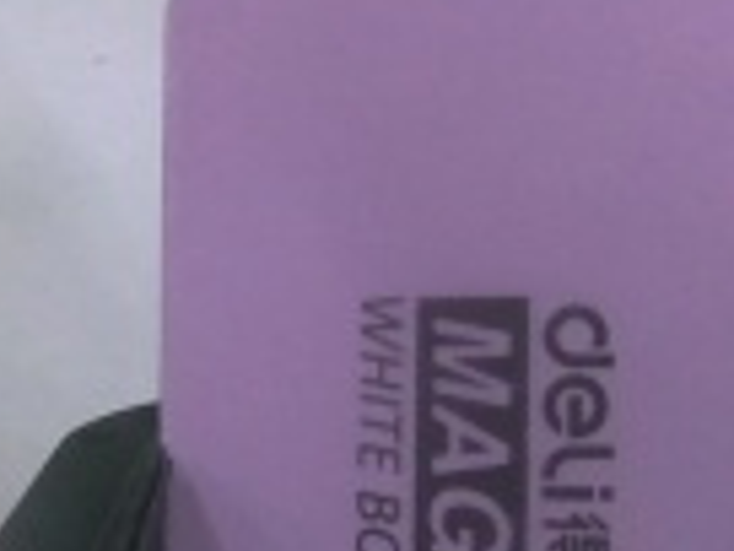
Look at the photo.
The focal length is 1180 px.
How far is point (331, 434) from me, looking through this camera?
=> about 79 millimeters
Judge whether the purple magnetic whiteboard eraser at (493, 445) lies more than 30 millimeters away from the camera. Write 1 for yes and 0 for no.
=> 1
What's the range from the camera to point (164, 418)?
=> about 83 millimeters
